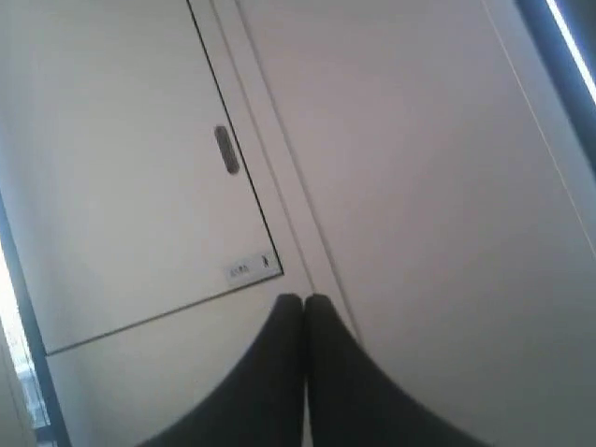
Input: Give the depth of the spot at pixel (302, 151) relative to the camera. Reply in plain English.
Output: That's 1095 millimeters.
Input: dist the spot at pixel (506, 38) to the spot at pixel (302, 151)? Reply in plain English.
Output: I'd say 523 millimeters.
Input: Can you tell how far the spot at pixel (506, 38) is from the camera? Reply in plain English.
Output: I'd estimate 1033 millimeters.
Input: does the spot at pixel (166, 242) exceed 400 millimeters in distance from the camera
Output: Yep
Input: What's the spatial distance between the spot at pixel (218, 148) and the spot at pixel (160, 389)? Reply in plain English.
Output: That's roughly 558 millimeters.
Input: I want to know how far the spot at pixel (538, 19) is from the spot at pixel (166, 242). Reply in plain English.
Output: Just about 973 millimeters.
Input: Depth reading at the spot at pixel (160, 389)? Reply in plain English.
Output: The camera is 1058 millimeters from the spot at pixel (160, 389).
